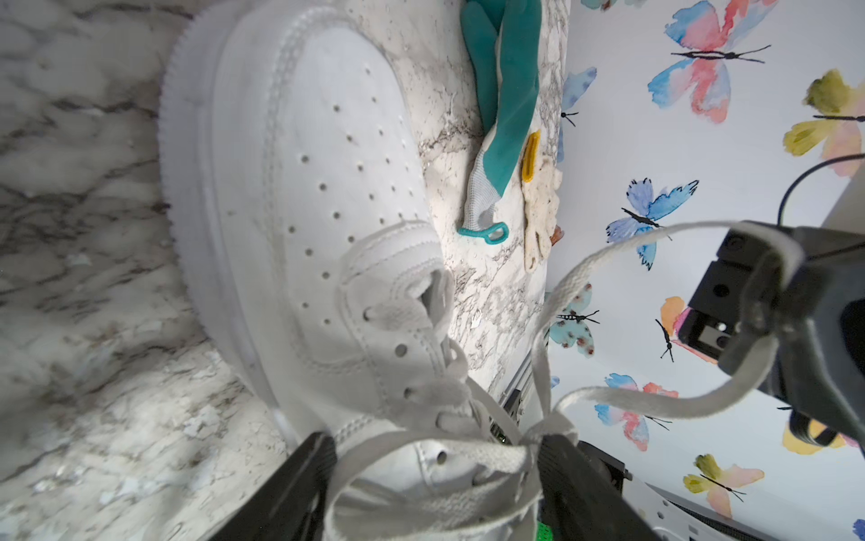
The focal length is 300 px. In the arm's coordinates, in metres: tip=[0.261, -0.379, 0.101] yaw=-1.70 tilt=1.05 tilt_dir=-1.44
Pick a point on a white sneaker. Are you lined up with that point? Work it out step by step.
White sneaker: pixel (320, 280)
Going straight down, the gripper lands at: (273, 370)
Error right in the picture: about -0.016 m (measured parallel to the ground, though from here the point appears right of the landing spot)
Error up in the picture: about 0.050 m
Picture right, in the arm's axes = (cos(yaw), sin(yaw)) = (cos(-1.70), sin(-1.70)) = (-0.129, -0.992)
Picture up, in the arm's axes = (-sin(yaw), cos(yaw)) = (0.992, -0.129)
Move = error right * picture right + error up * picture up = -0.016 * (-0.129, -0.992) + 0.050 * (0.992, -0.129) = (0.052, 0.009) m
New position = tip + move = (0.261, -0.379) + (0.052, 0.009) = (0.313, -0.370) m
Distance to move = sqrt(0.052^2 + 0.009^2) = 0.053 m
Lined up (within 0.02 m)? 0.053 >= 0.02, so no
